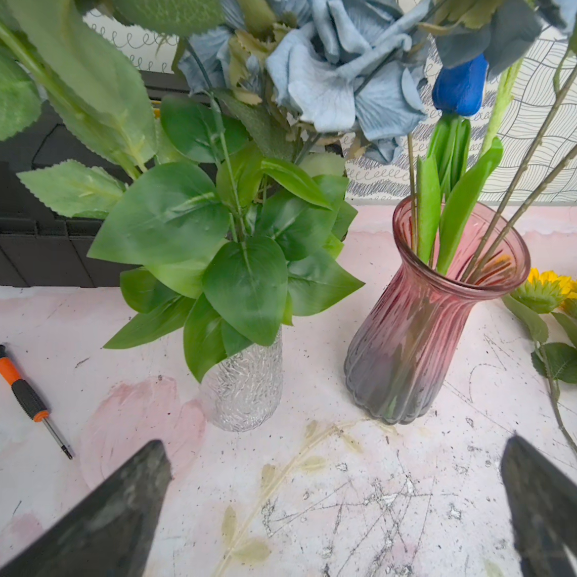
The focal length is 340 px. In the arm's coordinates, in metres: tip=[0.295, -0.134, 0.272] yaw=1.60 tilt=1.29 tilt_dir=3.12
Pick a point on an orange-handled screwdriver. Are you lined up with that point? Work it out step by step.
Orange-handled screwdriver: at (25, 391)
Where the gripper would land if it went straight down: below the picture
Gap right in the picture ~ -0.260 m
Gap up in the picture ~ 0.125 m
Picture right, in the arm's axes = (cos(yaw), sin(yaw)) = (cos(1.60), sin(1.60)) = (-0.029, 1.000)
Picture up, in the arm's axes = (-sin(yaw), cos(yaw)) = (-1.000, -0.029)
Move = gap right * picture right + gap up * picture up = -0.260 * (-0.029, 1.000) + 0.125 * (-1.000, -0.029) = (-0.117, -0.264) m
New position = tip + move = (0.295, -0.134) + (-0.117, -0.264) = (0.178, -0.398) m
Distance to move = sqrt((-0.117)**2 + (-0.264)**2) = 0.289 m
Lined up (within 0.02 m)? 0.289 >= 0.02, so no
